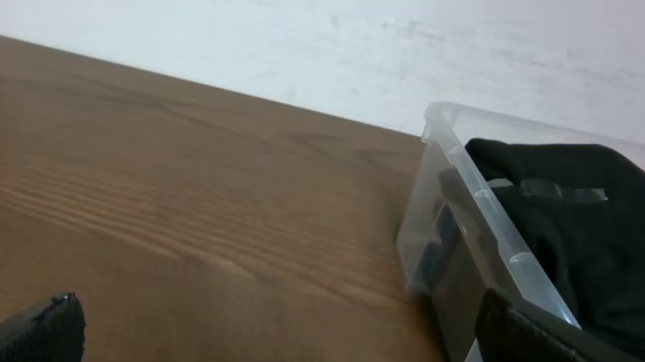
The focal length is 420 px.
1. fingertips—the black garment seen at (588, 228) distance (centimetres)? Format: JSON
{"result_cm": 19.1}
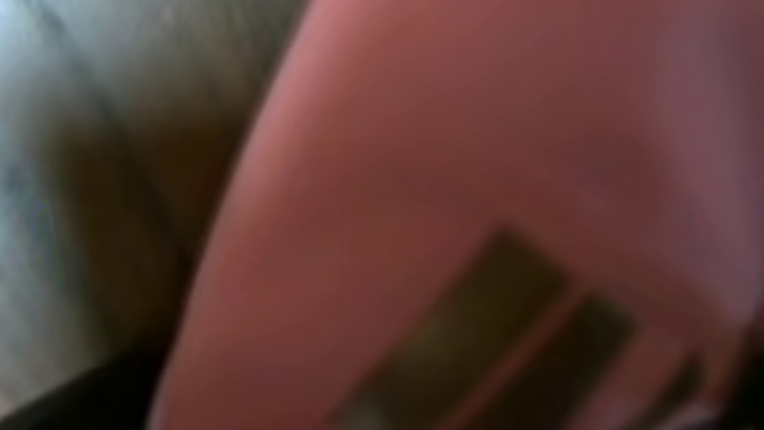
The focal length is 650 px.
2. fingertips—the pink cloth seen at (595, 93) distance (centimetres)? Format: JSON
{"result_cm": 4.8}
